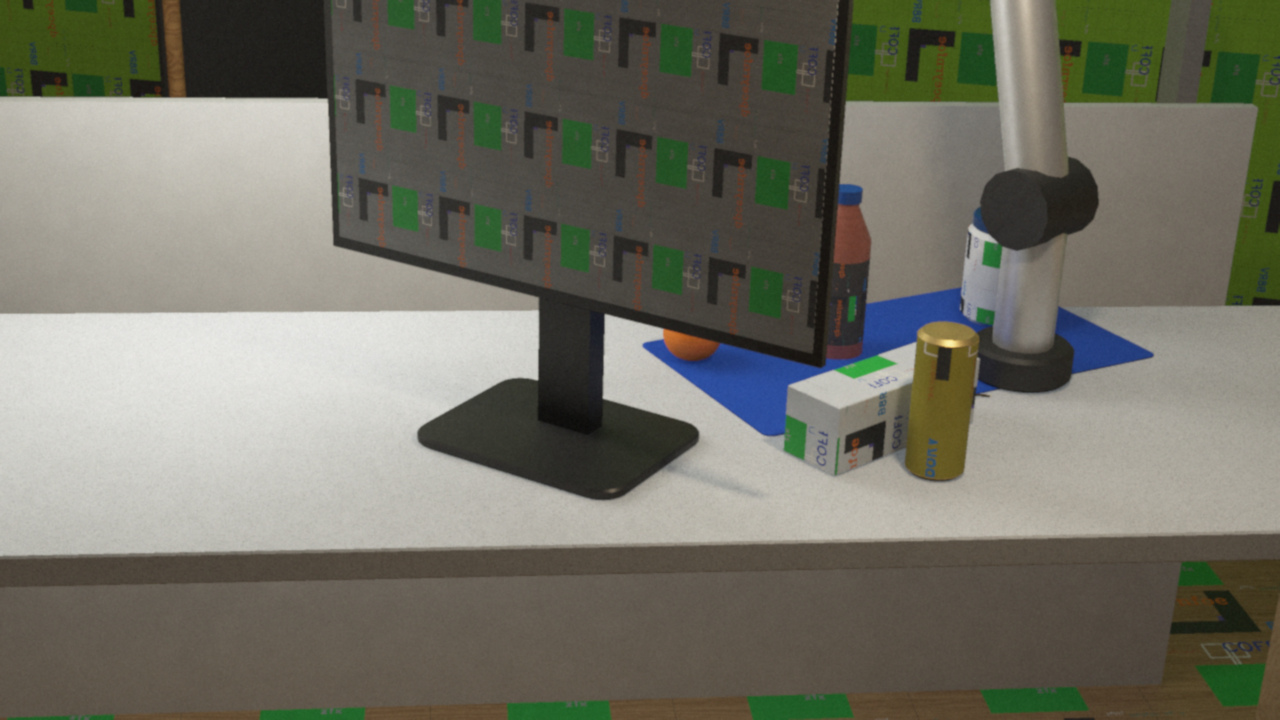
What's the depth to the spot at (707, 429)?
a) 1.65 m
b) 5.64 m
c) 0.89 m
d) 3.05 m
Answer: a)
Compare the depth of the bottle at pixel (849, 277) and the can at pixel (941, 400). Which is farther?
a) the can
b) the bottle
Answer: b)
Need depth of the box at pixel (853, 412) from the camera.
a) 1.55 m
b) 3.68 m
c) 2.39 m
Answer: a)
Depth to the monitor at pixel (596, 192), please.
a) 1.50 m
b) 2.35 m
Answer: a)
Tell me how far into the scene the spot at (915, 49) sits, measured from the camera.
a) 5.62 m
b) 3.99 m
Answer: b)
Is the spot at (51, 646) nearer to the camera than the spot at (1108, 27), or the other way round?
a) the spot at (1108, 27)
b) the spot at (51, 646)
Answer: b)
